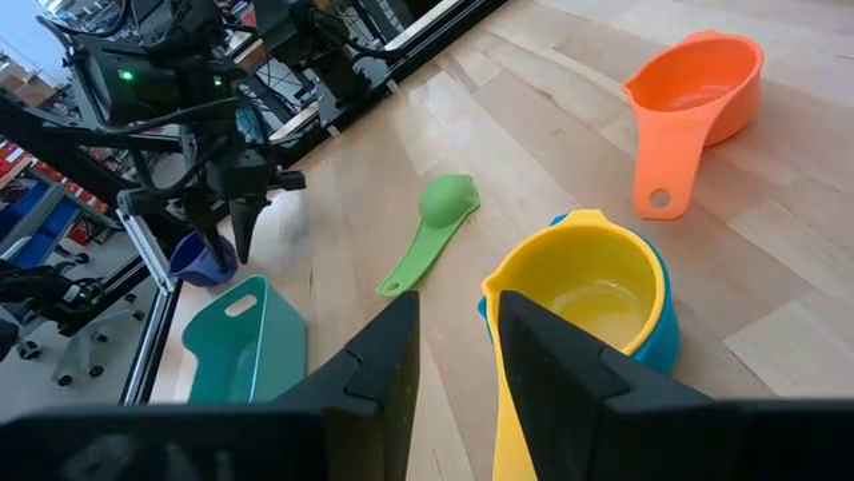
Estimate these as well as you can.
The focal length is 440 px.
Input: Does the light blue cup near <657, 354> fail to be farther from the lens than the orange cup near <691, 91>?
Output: yes
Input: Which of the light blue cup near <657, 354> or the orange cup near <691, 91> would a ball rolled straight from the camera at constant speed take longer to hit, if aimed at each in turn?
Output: the orange cup
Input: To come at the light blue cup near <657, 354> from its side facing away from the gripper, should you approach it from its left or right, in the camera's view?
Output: right
